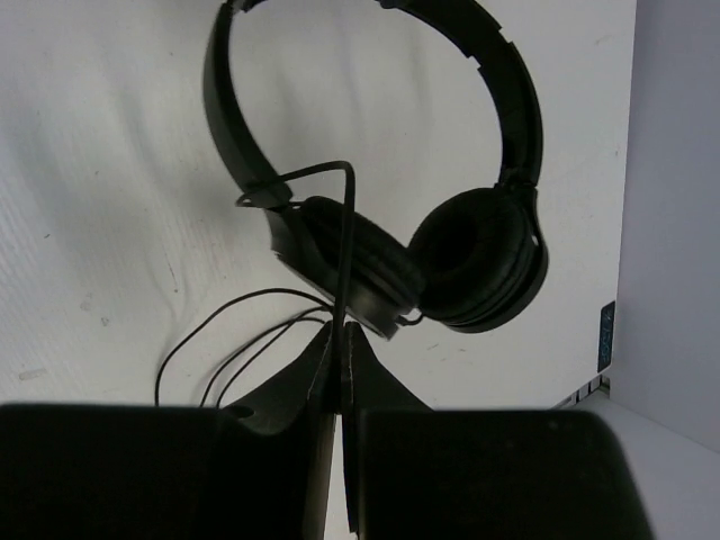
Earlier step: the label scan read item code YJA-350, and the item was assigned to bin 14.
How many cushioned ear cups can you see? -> I can see two ear cups.
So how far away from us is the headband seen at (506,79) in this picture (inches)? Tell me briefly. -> Depth: 8.9 inches.
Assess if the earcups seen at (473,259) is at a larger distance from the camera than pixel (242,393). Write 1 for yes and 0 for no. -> 0
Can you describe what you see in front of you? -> A pair of black over-ear headphones lies on a pale, scuffed surface, with a thin dark cable looping around. My dark gripper fingers are at the bottom of the view, with part of the cable running up between them and over the headphones.
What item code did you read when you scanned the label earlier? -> The item code I read was YJA-350.
